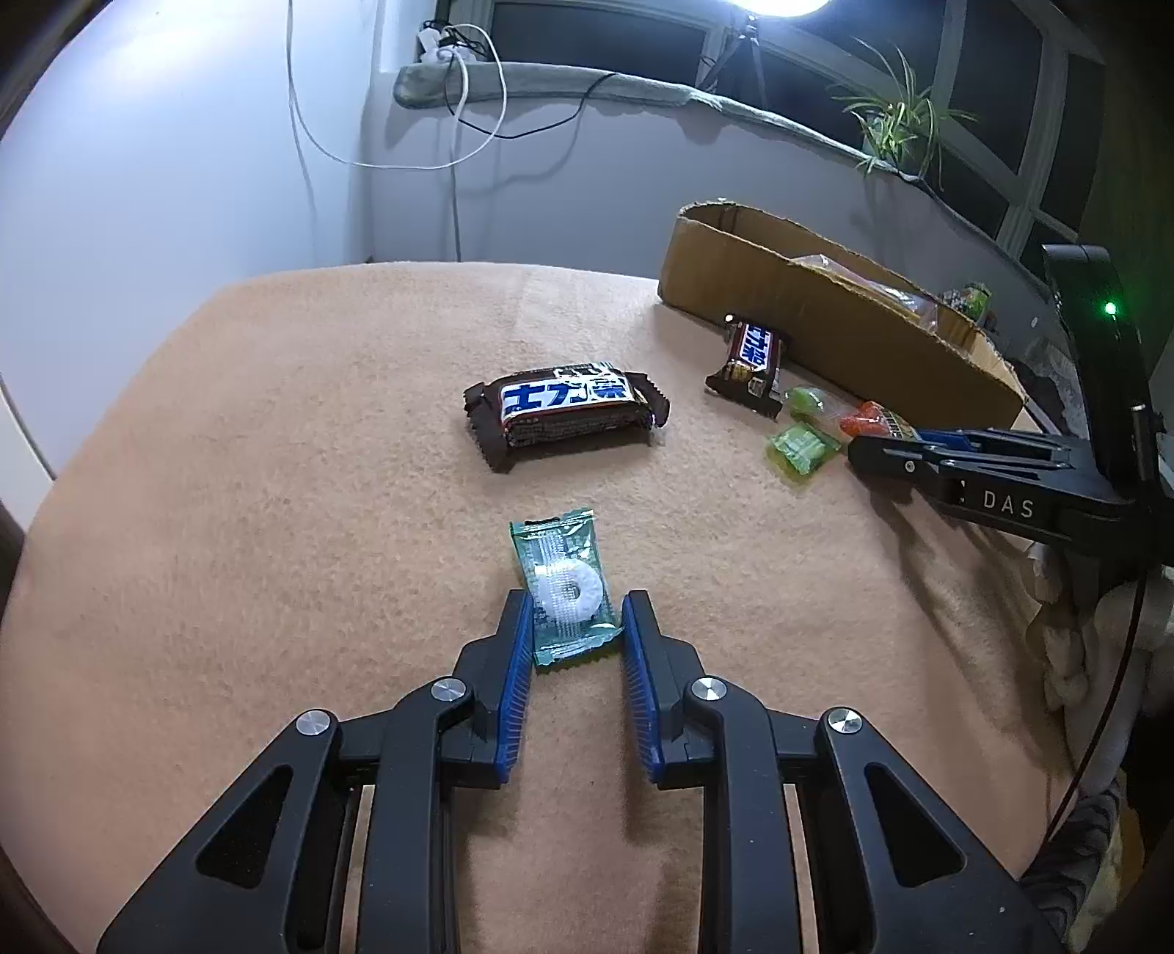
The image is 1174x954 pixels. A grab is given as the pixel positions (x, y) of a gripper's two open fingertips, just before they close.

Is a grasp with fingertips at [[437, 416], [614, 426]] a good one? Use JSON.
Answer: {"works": false, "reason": "finger_hits_object"}

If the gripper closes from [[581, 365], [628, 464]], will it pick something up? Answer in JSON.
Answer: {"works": true}

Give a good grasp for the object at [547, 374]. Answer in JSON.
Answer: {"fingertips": [[556, 365], [582, 472]]}

